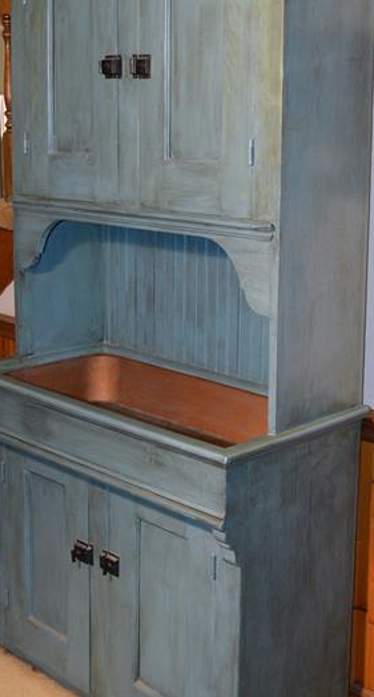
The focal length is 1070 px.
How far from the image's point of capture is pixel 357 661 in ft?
9.57

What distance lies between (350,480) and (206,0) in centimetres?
123

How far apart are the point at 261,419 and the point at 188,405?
279mm

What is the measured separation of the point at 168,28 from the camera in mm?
2461

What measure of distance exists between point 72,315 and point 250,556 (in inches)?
43.0

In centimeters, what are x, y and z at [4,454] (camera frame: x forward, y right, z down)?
(308, -52, 30)

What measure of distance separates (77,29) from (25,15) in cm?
21

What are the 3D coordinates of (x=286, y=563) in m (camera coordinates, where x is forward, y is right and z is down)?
(2.58, 0.24, 0.51)

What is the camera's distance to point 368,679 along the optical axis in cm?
291

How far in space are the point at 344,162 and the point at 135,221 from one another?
0.53 meters

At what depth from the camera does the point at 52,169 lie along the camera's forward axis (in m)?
2.85

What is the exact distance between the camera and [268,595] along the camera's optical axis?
2546 mm

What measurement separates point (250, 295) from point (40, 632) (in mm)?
1267

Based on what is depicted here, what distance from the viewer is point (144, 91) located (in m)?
2.55

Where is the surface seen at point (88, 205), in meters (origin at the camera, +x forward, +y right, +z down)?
(2.76, -0.26, -0.37)

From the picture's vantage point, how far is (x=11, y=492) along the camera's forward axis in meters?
3.08

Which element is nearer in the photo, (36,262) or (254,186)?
(254,186)

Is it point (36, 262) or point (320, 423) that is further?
point (36, 262)

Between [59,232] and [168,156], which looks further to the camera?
[59,232]

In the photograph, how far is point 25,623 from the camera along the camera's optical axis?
3121mm

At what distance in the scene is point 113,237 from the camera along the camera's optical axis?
3.25 meters
